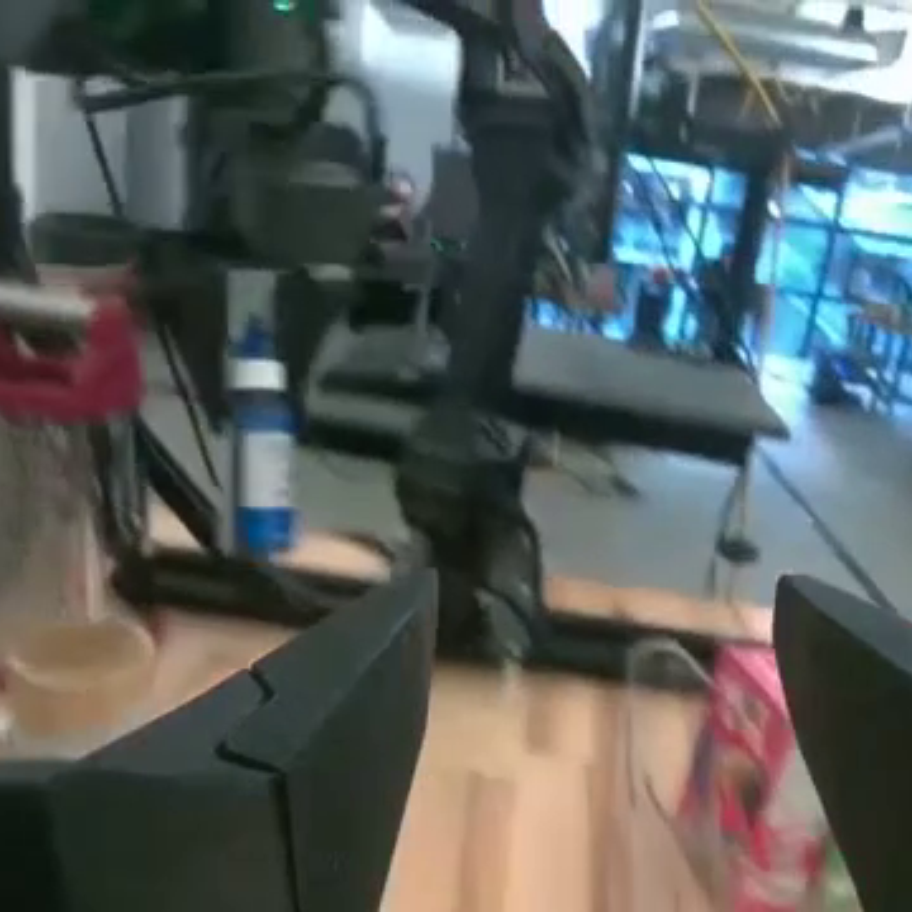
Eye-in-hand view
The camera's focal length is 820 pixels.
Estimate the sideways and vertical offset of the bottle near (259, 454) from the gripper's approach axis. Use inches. left 5.8 / down 3.1
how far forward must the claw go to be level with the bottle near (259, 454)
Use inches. 10.7
